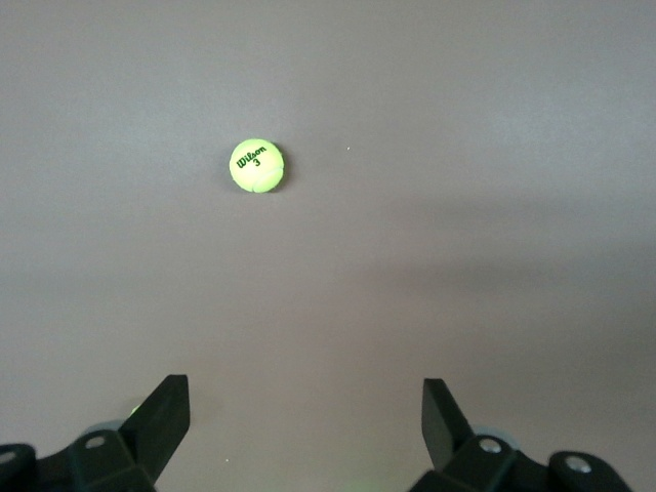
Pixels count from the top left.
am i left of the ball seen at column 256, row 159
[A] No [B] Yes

A

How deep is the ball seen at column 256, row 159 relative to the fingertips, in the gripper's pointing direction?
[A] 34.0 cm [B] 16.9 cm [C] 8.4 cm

A

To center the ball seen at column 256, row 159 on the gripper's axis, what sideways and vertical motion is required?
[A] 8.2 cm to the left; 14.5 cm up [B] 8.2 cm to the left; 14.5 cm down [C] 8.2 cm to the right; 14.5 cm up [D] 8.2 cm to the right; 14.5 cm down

A

